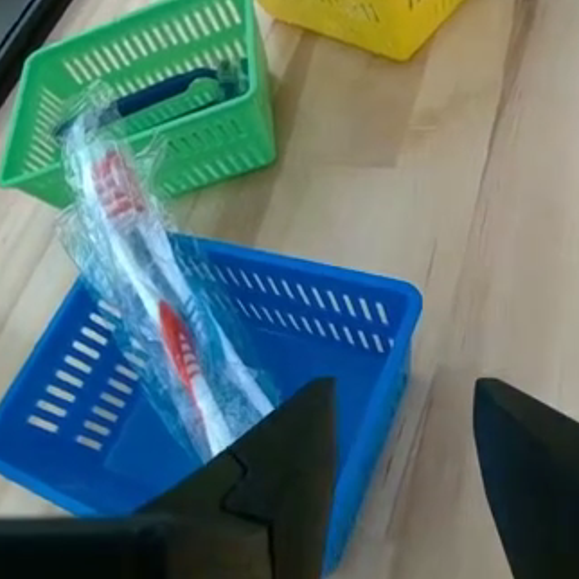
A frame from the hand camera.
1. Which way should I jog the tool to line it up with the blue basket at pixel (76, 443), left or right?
left
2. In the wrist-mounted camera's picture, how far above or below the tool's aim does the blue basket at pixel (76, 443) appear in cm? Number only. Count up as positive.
-8.9
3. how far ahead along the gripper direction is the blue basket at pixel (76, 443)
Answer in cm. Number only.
12.4
